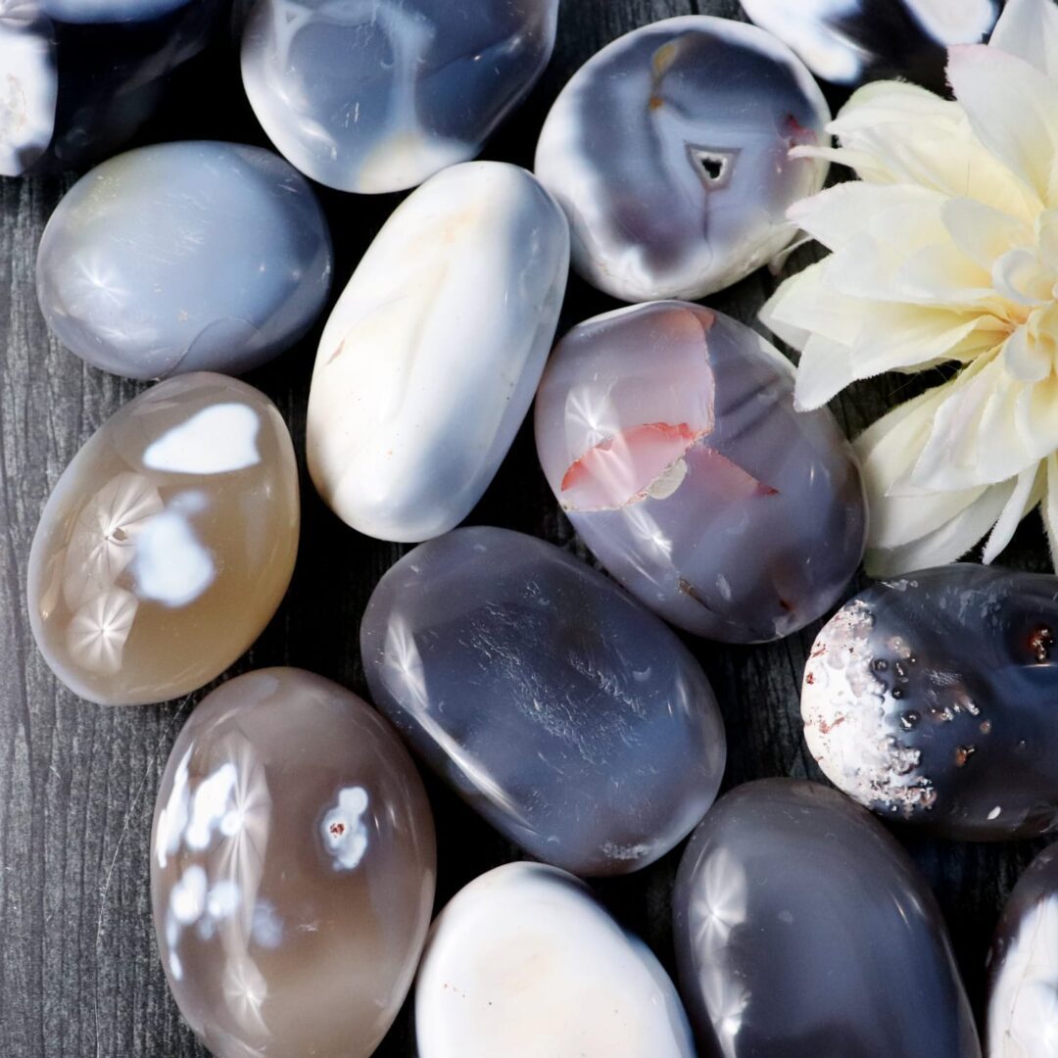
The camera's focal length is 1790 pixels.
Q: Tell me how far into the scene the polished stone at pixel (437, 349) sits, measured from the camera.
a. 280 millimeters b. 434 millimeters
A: a. 280 millimeters
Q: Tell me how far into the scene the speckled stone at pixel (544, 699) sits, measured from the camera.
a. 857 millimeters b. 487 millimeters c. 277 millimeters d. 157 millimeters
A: c. 277 millimeters
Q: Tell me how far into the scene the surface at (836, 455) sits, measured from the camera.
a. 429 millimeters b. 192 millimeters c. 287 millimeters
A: c. 287 millimeters
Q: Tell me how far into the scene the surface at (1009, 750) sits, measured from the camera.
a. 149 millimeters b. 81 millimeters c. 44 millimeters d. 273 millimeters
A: d. 273 millimeters
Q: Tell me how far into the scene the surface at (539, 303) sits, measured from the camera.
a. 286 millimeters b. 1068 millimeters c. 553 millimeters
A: a. 286 millimeters
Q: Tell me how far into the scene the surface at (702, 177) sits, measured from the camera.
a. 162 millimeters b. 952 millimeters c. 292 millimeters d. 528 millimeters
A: c. 292 millimeters
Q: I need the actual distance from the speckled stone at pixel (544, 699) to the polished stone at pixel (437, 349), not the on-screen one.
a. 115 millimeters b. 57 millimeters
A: b. 57 millimeters
